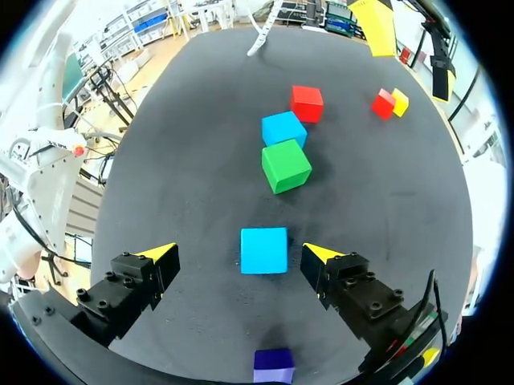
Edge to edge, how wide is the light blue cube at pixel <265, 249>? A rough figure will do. 0.03 metres
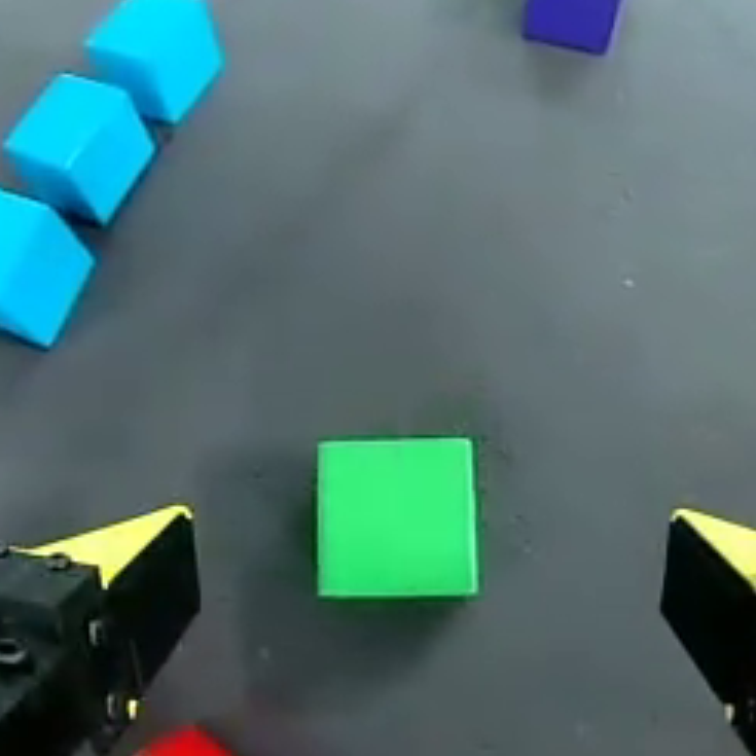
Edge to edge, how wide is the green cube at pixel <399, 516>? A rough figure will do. 0.03 metres
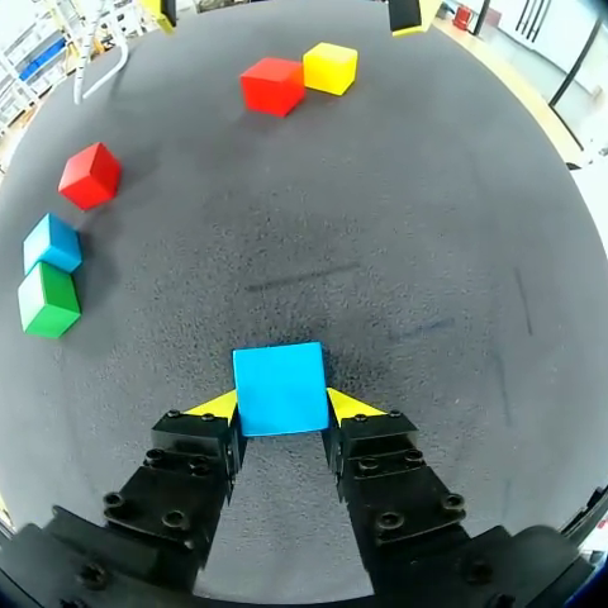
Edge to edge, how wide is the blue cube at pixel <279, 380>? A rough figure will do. 0.03 metres
